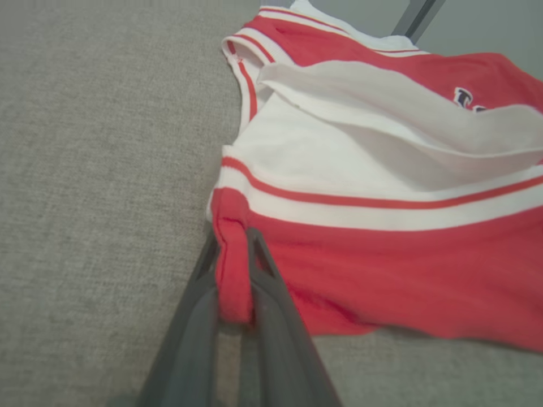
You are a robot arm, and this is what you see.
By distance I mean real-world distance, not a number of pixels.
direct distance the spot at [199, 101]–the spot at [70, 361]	124 mm
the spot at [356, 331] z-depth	97 mm
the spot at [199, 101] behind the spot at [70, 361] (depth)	75 mm
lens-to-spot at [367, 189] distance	123 mm
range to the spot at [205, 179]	114 mm
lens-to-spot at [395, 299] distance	101 mm
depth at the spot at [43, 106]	112 mm
